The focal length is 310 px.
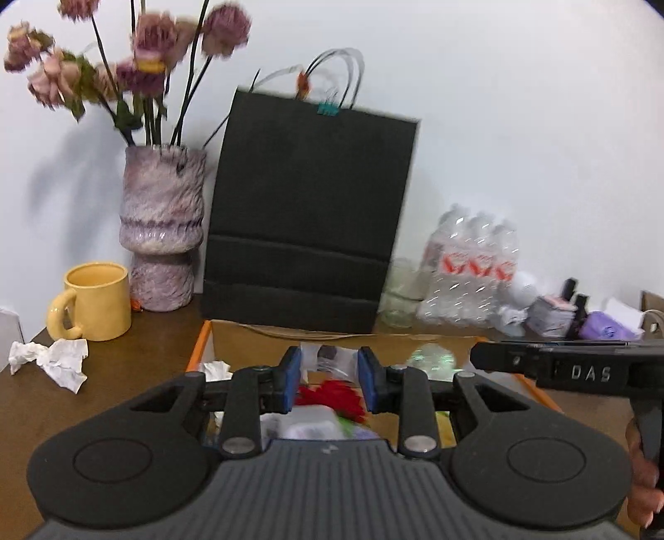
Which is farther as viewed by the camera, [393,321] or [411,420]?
[393,321]

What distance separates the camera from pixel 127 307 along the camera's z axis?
348mm

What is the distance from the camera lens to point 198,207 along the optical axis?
408 millimetres

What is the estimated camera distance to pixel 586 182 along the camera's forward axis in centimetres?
56.2

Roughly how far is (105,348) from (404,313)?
0.465 meters

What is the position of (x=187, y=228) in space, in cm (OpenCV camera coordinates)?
(-19.8, -7.0, 39.7)

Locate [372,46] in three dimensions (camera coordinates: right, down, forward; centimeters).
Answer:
(7.2, -39.7, 42.1)

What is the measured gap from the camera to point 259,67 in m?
0.412

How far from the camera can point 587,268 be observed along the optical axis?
0.652 metres

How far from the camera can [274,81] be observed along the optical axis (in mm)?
404

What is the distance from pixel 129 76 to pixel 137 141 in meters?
0.133

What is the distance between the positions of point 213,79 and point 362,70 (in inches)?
9.81

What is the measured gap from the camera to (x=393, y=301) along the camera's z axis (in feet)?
1.714

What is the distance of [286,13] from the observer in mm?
380

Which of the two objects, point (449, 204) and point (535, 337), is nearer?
point (449, 204)

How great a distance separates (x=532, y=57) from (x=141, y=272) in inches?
34.19

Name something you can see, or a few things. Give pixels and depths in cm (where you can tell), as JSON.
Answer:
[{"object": "yellow mug", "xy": [97, 305], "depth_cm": 29.6}, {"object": "clear wrapper", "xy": [332, 357]}, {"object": "counter", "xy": [124, 394]}, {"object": "crumpled white tissue", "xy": [54, 359]}]

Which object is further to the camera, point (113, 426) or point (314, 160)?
point (314, 160)
